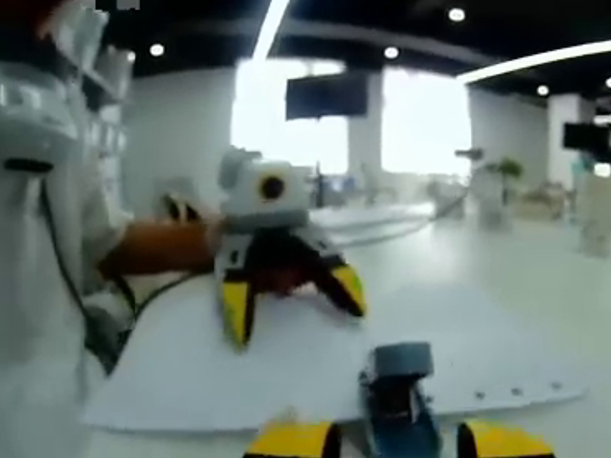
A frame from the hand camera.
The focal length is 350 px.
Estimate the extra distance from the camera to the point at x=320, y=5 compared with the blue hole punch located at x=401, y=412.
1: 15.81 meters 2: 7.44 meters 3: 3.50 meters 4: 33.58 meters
3
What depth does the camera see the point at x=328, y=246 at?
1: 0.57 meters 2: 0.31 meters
2
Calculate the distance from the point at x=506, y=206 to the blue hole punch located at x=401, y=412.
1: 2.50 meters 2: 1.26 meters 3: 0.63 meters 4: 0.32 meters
3
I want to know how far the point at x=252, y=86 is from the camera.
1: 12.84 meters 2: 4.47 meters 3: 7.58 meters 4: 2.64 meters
2
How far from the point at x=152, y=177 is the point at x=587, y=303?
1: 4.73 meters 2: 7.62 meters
1
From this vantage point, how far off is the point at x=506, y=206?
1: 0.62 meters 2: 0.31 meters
1
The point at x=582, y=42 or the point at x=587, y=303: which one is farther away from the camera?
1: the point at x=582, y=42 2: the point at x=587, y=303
1
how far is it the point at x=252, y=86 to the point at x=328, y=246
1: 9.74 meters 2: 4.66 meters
2
